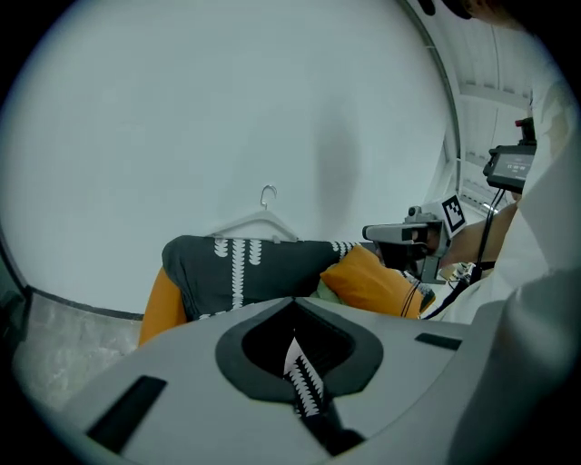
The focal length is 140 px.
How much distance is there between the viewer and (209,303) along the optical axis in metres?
0.466

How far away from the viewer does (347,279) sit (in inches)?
23.16

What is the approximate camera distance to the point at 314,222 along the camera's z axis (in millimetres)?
655

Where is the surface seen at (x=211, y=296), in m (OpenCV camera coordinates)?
(-0.312, 0.256, 0.465)

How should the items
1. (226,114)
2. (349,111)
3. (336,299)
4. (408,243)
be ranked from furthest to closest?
(336,299)
(349,111)
(226,114)
(408,243)

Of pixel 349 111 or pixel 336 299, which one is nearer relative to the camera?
pixel 349 111

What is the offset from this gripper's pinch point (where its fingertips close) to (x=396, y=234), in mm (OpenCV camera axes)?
(164, -48, 82)

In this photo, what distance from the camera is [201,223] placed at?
449mm

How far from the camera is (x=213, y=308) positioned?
0.480m

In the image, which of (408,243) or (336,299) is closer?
(408,243)

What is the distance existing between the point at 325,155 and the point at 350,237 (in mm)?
521

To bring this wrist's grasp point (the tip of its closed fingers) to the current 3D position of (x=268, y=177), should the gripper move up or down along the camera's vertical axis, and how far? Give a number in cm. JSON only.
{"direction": "up", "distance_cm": 25.3}

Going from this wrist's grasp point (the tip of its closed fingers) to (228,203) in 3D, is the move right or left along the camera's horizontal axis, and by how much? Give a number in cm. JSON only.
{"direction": "left", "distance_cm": 23.3}

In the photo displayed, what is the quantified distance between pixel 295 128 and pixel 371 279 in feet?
2.352

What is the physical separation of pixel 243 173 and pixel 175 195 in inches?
9.67

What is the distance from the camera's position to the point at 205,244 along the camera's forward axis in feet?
1.473

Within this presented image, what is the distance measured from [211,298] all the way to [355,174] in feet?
2.785

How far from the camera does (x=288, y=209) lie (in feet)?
1.872

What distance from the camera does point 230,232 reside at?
1.658 ft

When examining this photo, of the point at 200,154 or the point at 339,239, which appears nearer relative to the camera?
the point at 200,154

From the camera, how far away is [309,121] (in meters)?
0.432

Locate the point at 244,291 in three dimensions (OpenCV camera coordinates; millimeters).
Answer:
(-194, 256, 536)

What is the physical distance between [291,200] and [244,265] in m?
0.326

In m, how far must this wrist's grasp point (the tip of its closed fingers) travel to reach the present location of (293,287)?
0.597

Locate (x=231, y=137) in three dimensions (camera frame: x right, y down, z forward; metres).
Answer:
(-0.189, -0.303, 0.372)

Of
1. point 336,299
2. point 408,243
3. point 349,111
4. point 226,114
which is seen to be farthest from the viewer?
point 336,299

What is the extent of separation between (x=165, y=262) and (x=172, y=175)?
0.968 feet
